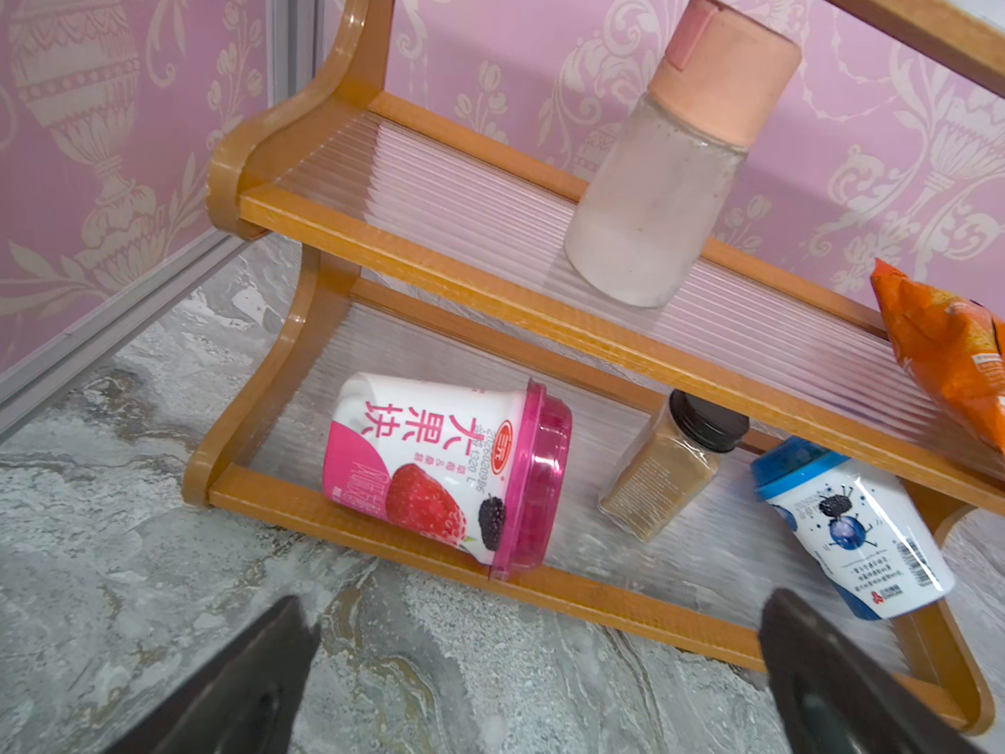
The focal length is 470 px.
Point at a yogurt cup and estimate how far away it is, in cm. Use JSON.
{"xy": [444, 458], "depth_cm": 22.0}
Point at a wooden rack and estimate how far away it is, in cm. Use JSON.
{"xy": [319, 167], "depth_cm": 21.5}
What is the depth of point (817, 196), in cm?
46.4
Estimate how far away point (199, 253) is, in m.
0.423
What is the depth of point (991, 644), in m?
0.383
